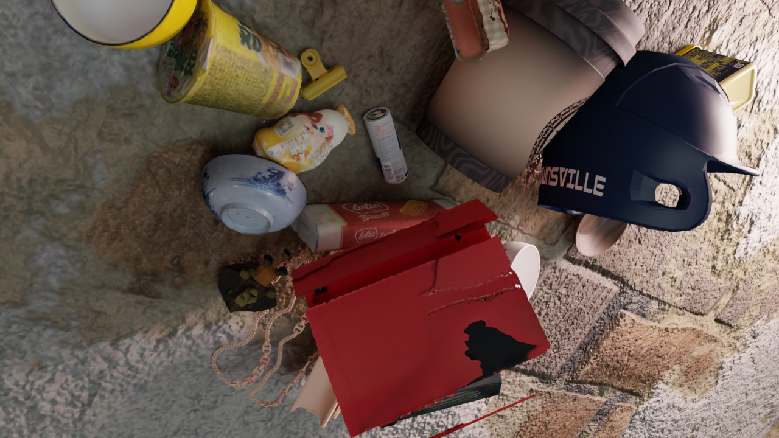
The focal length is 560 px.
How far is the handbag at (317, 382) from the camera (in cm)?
76.3
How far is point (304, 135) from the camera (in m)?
0.573
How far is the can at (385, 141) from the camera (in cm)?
67.4
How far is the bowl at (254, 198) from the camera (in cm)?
58.6
